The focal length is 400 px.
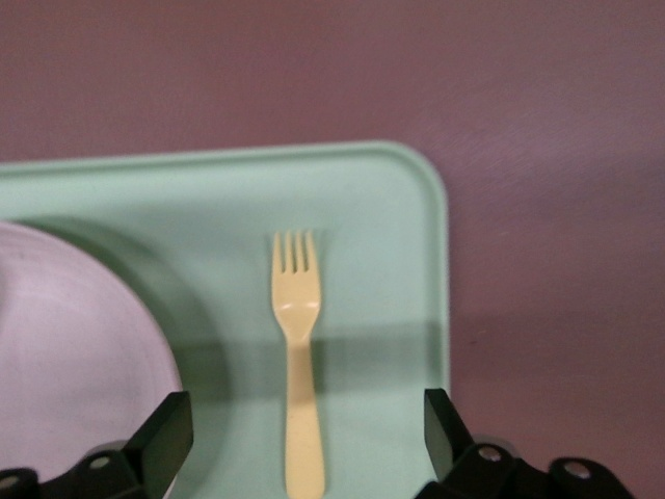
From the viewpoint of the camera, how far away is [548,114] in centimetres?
20.4

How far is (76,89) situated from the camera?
0.688 ft

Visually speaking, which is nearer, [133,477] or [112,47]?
[133,477]

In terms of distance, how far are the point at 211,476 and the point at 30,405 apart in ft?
0.363

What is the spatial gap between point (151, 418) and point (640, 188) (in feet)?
0.810

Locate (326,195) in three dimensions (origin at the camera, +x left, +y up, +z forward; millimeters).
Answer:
(4, 29, 210)

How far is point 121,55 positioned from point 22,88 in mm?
56

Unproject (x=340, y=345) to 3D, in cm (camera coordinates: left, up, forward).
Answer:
(-0.3, -5.2, 22.0)

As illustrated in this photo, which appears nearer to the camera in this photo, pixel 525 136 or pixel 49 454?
pixel 525 136

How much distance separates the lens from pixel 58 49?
0.207 metres

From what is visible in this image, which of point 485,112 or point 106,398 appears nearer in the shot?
point 485,112

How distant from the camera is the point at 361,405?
0.734ft

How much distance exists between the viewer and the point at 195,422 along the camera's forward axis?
22.8 centimetres

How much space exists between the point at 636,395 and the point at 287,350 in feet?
0.640

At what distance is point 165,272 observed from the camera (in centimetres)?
21.8

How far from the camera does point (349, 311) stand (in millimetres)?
217

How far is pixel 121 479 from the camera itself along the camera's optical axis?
9.6cm

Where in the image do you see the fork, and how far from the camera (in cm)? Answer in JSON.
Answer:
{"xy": [298, 364], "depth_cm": 22.0}
